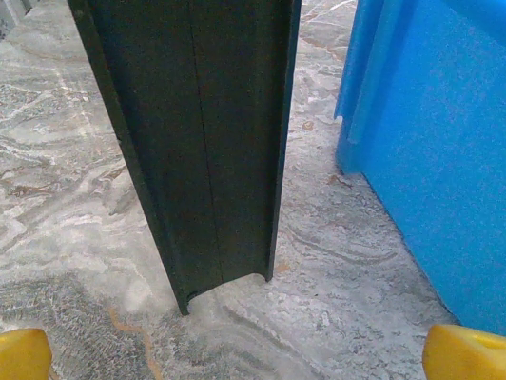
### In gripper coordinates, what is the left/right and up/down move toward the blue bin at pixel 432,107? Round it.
right 7 centimeters, up 5 centimeters

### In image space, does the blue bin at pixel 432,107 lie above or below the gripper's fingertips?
above

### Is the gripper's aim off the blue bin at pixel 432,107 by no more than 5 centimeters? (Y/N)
N

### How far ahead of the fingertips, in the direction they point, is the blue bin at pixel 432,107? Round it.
7 centimeters

